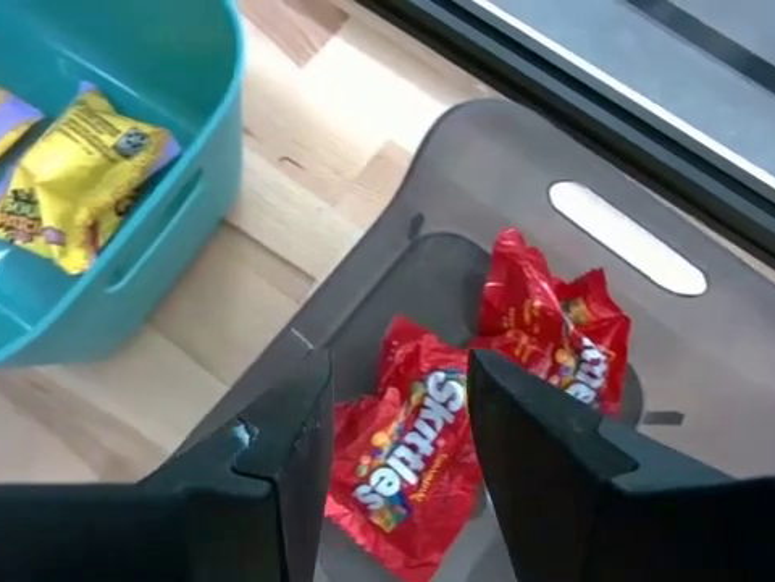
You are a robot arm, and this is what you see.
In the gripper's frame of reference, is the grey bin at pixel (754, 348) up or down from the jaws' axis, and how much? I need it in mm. down 23 mm
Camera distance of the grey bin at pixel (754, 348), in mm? 172 mm
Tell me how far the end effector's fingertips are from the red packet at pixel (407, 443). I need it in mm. 91 mm
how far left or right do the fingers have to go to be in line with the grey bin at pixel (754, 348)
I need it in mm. right 119 mm
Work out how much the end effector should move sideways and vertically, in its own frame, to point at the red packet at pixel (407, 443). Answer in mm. right 5 mm, down 64 mm
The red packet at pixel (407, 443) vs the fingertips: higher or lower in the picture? lower
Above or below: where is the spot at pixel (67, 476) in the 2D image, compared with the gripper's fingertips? below
